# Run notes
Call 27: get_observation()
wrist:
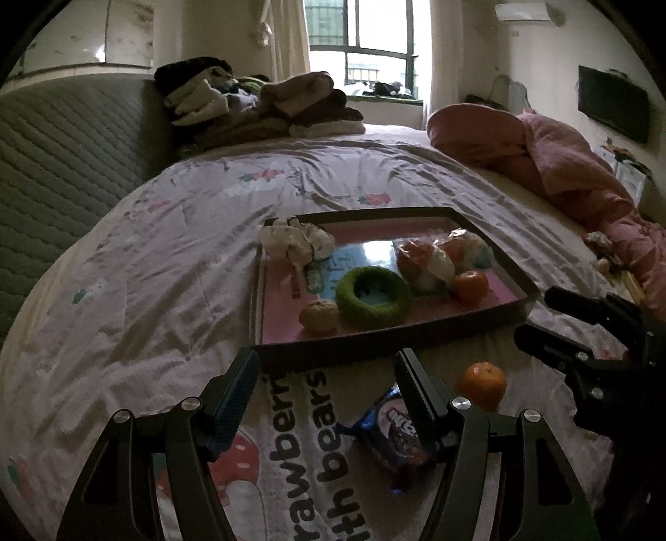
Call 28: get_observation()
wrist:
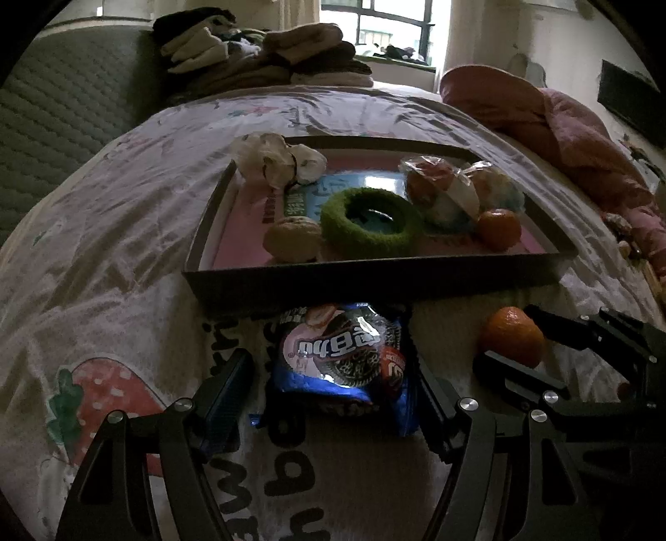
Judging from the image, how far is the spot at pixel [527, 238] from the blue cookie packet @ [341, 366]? 22.9 cm.
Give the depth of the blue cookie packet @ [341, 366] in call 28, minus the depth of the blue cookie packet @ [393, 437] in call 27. -4.3 cm.
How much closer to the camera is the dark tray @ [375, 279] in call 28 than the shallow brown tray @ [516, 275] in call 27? 12.4 cm.
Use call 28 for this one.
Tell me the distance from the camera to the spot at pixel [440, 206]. 17.0 cm.
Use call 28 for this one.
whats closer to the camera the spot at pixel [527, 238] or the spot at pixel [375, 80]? The spot at pixel [527, 238].
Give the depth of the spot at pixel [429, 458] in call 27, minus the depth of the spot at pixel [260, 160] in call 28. -7.0 cm.
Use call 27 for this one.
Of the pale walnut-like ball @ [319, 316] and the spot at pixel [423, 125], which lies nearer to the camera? The pale walnut-like ball @ [319, 316].
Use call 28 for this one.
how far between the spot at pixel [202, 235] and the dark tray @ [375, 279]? 10.9 cm.
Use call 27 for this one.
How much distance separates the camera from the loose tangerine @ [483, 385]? 15.4 cm.
